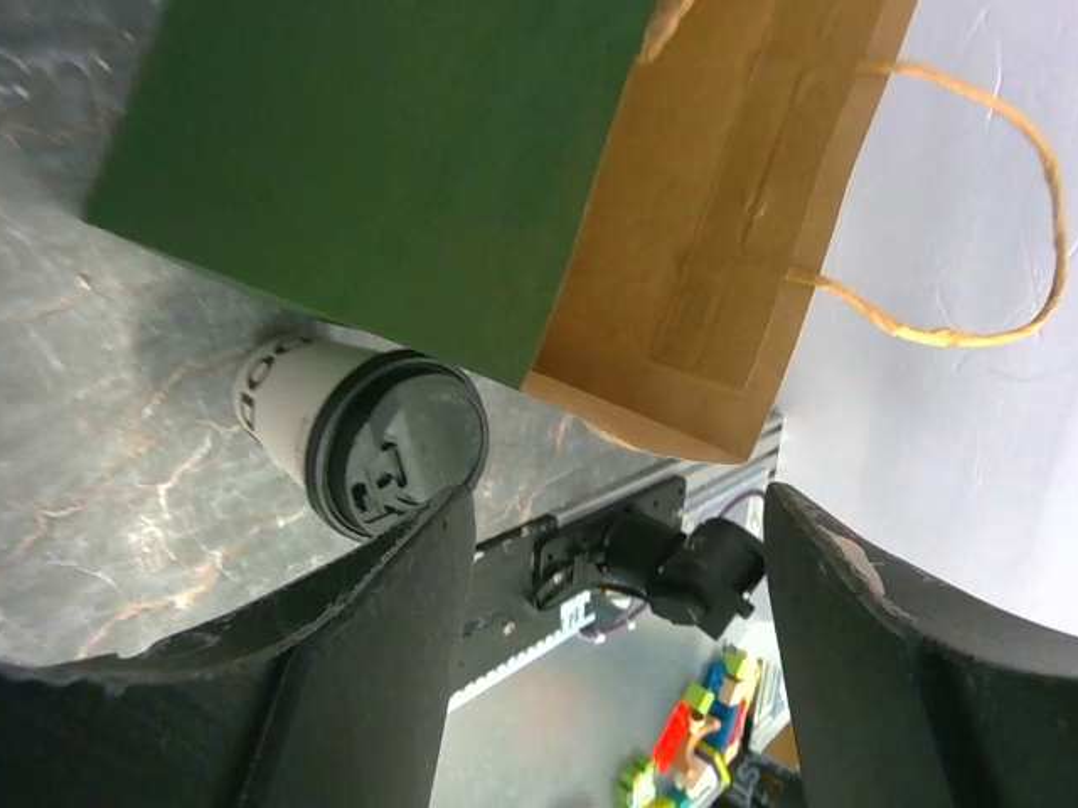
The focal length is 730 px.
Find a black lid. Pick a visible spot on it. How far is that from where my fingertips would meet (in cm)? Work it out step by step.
Where the fingertips would meet: pixel (615, 497), depth ≈ 14.9 cm
Black lid: pixel (401, 425), depth ≈ 31.2 cm
Ahead = object depth − fingertip depth = 31.2 − 14.9 = 16.3 cm
Right of the fingertips ≈ -9.3 cm
Down from the fingertips ≈ -1.1 cm
Straight-line distance = √(ahead² + right² + down²) = √(16.3² + (-9.3)² + (-1.1)²) = 18.8 cm
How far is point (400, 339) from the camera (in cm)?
17.2
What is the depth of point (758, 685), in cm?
106.4
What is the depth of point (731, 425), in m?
0.247
